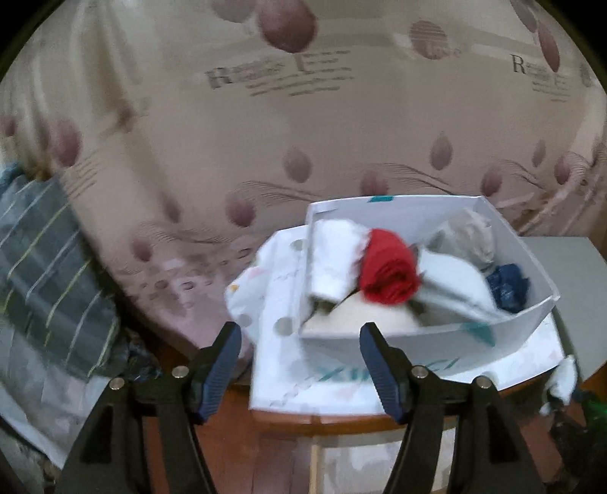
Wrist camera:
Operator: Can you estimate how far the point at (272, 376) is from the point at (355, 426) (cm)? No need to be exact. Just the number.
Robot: 12
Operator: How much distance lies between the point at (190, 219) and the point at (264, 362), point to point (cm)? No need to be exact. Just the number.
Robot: 35
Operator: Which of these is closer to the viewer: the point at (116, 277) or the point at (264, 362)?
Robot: point at (264, 362)
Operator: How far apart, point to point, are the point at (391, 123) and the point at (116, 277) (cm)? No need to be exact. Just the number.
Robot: 78
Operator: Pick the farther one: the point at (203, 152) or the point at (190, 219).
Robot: point at (190, 219)
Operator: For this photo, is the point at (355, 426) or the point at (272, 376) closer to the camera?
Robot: point at (355, 426)
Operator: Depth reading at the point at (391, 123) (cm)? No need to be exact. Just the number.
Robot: 35
